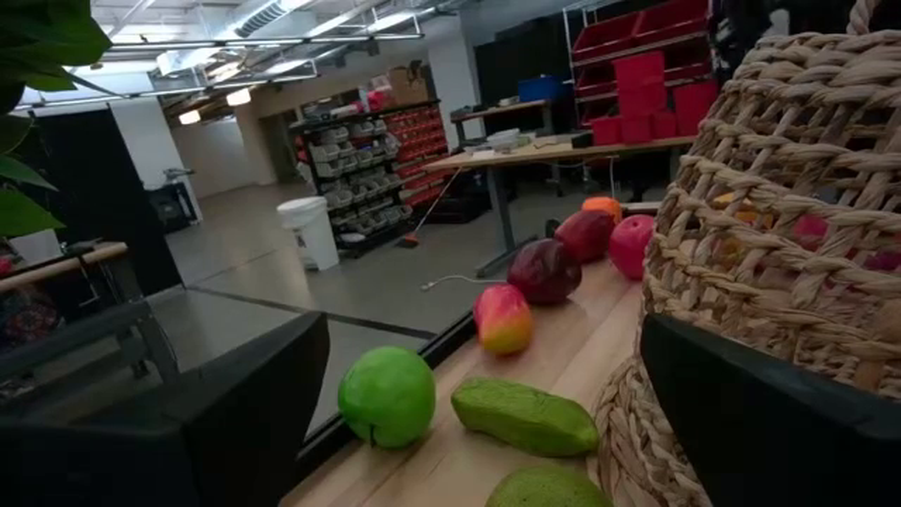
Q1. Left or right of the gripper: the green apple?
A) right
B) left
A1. B)

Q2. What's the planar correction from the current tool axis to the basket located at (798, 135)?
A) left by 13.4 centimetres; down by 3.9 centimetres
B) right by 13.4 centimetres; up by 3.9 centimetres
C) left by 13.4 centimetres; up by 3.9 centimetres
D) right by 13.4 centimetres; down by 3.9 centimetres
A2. B)

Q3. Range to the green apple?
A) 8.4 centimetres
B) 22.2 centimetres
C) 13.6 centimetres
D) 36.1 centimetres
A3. D)

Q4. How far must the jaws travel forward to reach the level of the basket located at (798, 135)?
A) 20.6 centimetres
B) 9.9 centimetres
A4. B)

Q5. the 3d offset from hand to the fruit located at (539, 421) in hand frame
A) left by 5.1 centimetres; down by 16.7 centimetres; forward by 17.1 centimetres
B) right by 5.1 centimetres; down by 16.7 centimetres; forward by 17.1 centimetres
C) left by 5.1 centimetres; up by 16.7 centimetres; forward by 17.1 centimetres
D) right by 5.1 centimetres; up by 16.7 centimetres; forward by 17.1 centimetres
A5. B)

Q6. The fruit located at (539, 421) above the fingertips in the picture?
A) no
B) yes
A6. A)

